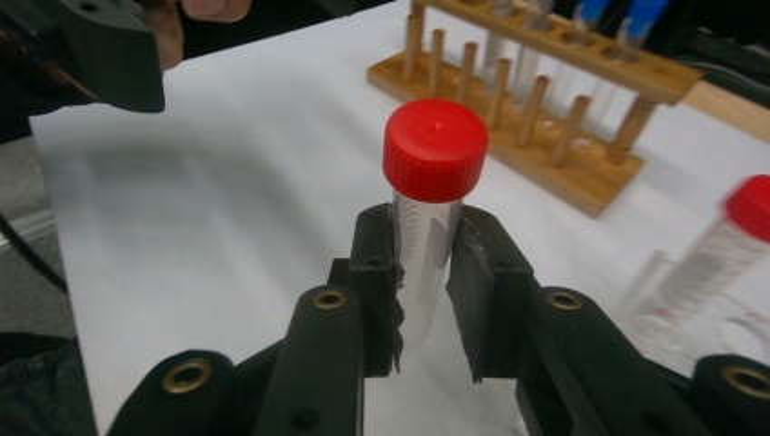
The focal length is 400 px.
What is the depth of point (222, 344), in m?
0.217
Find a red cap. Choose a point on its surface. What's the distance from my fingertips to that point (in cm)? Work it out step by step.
Where the fingertips would meet: at (415, 248), depth ≈ 11.2 cm
Red cap: at (436, 138), depth ≈ 6.3 cm
Ahead = object depth − fingertip depth = 6.3 − 11.2 = -4.9 cm
Right of the fingertips ≈ 0.0 cm
Down from the fingertips ≈ -2.1 cm
Total distance = √(ahead² + right² + down²) = √((-4.9)² + 0.0² + (-2.1)²) = 5.3 cm
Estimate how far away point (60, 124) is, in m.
0.341
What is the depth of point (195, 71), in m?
0.395
